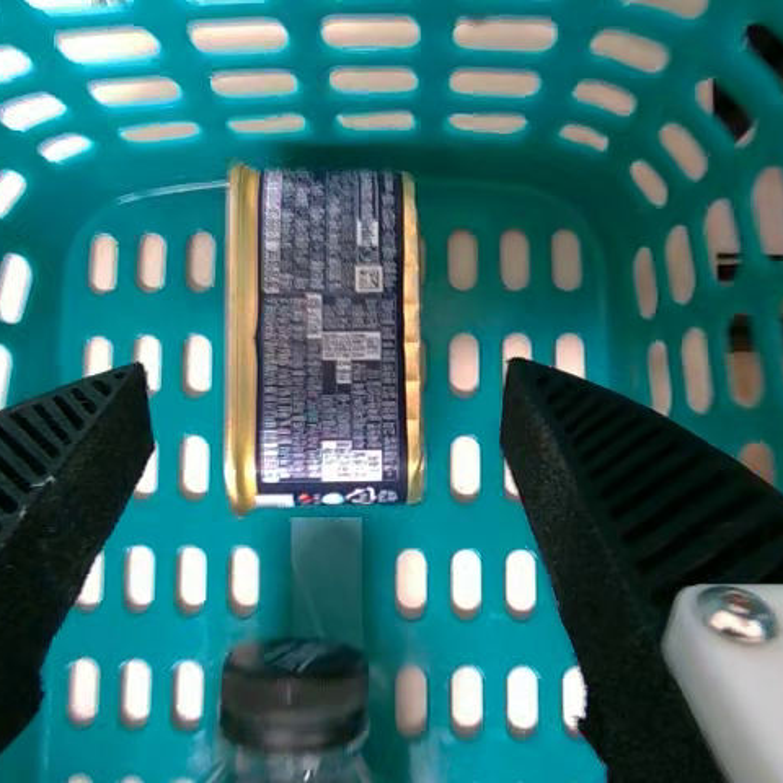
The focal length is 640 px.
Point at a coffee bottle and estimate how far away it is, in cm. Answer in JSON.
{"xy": [296, 697], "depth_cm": 16.1}
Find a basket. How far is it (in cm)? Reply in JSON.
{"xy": [498, 545], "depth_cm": 21.3}
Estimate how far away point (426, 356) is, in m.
0.221
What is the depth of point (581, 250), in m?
0.222
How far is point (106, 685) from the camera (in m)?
0.213
